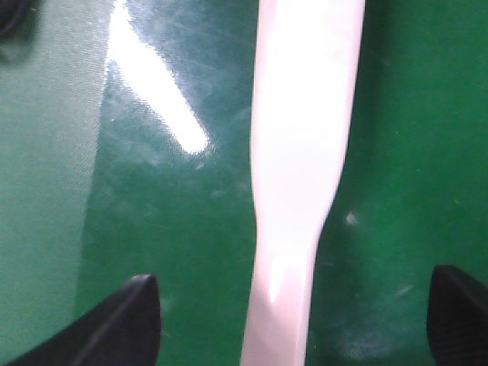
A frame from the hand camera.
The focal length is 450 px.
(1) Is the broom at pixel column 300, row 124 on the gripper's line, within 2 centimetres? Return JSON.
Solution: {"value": false}
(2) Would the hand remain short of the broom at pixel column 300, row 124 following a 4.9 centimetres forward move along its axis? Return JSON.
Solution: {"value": true}
